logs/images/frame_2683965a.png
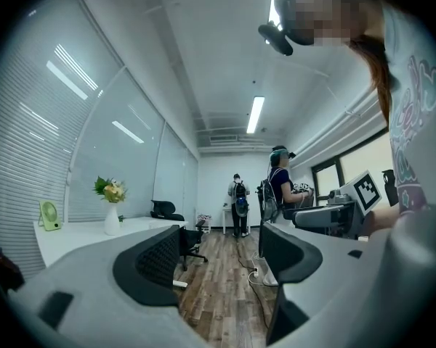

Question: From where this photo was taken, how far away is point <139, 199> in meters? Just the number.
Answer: 1.16

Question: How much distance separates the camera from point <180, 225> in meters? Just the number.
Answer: 1.01

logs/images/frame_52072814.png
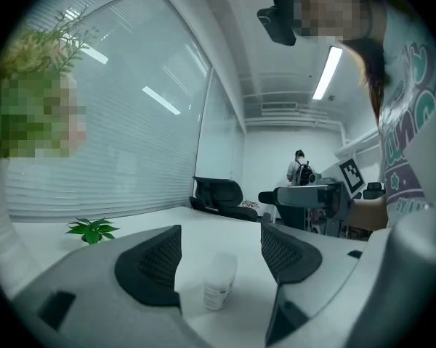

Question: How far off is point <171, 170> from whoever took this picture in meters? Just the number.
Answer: 0.69

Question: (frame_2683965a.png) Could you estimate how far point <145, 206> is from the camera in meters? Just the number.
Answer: 1.25

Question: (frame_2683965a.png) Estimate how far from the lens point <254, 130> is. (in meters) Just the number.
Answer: 2.63

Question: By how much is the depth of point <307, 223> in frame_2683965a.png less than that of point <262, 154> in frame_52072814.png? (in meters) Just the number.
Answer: 2.63

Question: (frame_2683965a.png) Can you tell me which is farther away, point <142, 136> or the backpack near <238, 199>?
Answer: backpack near <238, 199>

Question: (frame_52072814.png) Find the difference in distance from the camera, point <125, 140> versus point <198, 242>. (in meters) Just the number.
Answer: 0.07

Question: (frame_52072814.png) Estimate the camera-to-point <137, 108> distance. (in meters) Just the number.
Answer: 0.42

